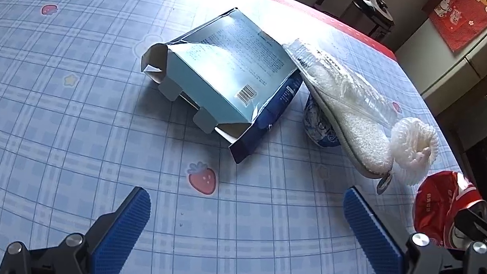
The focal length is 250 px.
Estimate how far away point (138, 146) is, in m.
0.19
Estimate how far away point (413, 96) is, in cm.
47.9
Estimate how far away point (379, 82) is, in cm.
43.9
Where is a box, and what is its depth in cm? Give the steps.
Position in the image: (240, 79)
Edges: (184, 35), (276, 120)
Size in pixels = √((276 − 184)² + (120 − 35)²) = 125 px
Physical size ≈ 13.0 cm
Depth = focal length × physical size ÷ size in pixels = 250 × 13.0 ÷ 125 = 26.0 cm
